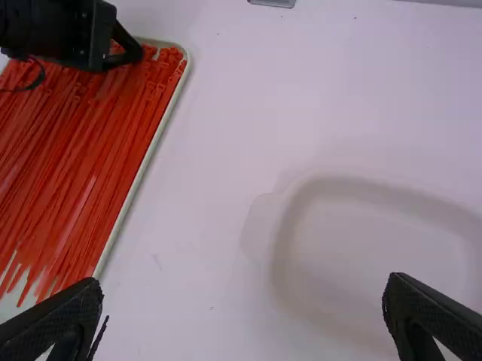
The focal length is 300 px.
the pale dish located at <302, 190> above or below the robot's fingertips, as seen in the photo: Above
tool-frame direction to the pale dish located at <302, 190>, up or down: Down
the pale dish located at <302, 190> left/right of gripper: Right
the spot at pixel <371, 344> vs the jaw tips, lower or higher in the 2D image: Lower
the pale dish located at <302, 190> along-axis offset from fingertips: 17.1 cm
